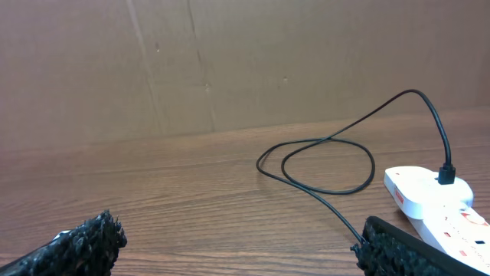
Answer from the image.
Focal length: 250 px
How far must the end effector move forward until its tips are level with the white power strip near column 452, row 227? 0.128 m
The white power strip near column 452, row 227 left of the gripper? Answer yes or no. no
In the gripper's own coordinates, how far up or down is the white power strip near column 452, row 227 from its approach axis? down 0.125 m
